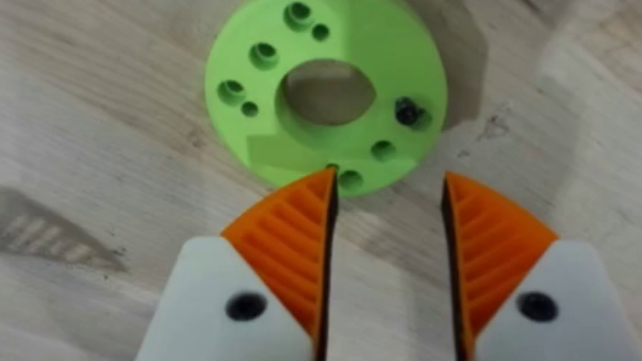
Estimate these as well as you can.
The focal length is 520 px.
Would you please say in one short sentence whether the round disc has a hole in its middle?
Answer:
Yes, the disc has a hole in its middle.
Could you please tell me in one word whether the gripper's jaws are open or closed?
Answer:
Open
Please identify which of the small dark screw @ <409, 108> and pixel <113, 169> is nearest the camera.
Answer:
the small dark screw @ <409, 108>
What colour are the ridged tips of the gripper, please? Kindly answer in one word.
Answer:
Orange
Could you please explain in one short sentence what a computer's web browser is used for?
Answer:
A web browser is used to view and navigate websites.
